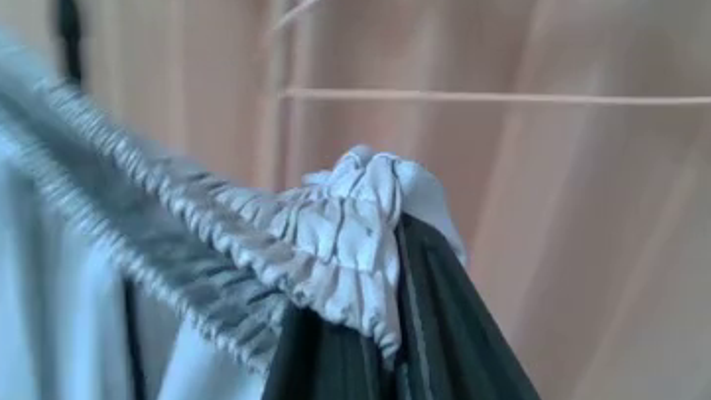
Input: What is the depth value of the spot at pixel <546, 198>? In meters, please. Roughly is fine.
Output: 0.78 meters.
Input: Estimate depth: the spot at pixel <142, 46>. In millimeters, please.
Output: 941 millimeters.
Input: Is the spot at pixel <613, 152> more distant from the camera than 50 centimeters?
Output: Yes.
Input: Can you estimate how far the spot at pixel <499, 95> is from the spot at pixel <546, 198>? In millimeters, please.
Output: 138 millimeters.
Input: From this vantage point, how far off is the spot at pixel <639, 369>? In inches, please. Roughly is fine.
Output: 32 inches.
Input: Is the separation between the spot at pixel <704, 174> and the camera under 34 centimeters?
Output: No.
